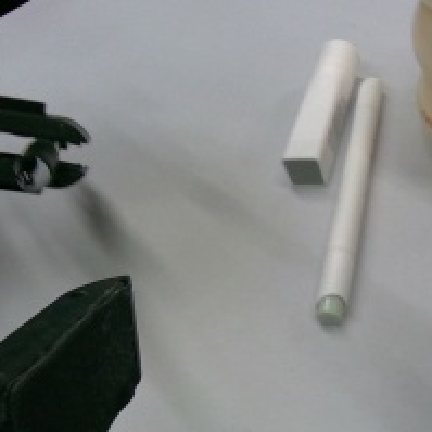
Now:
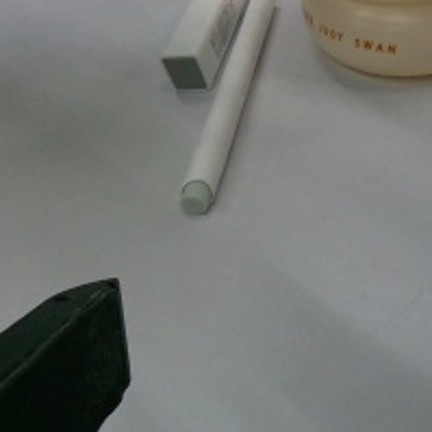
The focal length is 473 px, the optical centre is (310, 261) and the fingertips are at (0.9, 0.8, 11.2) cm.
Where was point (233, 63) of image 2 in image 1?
[352, 163]
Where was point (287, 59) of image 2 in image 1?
[402, 153]
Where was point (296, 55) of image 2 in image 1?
[410, 147]
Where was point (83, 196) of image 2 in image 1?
[215, 297]
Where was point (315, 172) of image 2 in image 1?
out of view
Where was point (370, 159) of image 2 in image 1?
out of view
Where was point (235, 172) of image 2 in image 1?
[363, 281]
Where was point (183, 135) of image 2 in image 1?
[305, 234]
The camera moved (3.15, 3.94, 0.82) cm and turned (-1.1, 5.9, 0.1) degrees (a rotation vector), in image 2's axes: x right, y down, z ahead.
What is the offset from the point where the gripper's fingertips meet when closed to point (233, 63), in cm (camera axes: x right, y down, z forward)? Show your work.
Same point in image 1: (352, 163)
Lens distortion: small
With the camera's turn undone = (352, 163) rotated by (1.1, -5.9, -0.1) degrees = (303, 154)
Shift in y = 154 - 63 = 91 px
Pixels from centre = 154 - 261 = -107 px
Depth = (focal length * move down - pixels from centre * move ahead) / shift = (473 * 3.94 - (-107) * 0.82) / 91 = (1863.62 - (-87.74)) / 91 = 1951.36 / 91 = 21.4 cm
Right of the camera = (x - centre x) * depth / focal length = (233 - 310) * 21.4 / 473 = -3.5 cm
Down from the camera = (y - centre y) * depth / focal length = (63 - 261) * 21.4 / 473 = -9.0 cm
From the fingertips = (right, down, depth) - fingertips = (-3.5, -9.0, 21.4) - (0.9, 0.8, 11.2) = (-4.4, -9.8, 10.2) cm
Would the fingertips close on that exact spot? no
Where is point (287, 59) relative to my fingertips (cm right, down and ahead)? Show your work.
Same point in image 1: (402, 153)
Lens distortion: small
With the camera's turn undone = (402, 153) rotated by (1.1, -5.9, -0.1) degrees = (352, 145)
Shift in y = 145 - 59 = 86 px
Pixels from centre = 145 - 261 = -116 px
Depth = (focal length * move down - pixels from centre * move ahead) / shift = (473 * 3.94 - (-116) * 0.82) / 86 = (1863.62 - (-95.12)) / 86 = 1958.74 / 86 = 22.8 cm
Right of the camera = (x - centre x) * depth / focal length = (287 - 310) * 22.8 / 473 = -1.1 cm
Down from the camera = (y - centre y) * depth / focal length = (59 - 261) * 22.8 / 473 = -9.7 cm
From the fingertips = (right, down, depth) - fingertips = (-1.1, -9.7, 22.8) - (0.9, 0.8, 11.2) = (-2.0, -10.5, 11.6) cm
Would the fingertips close on that exact spot? no
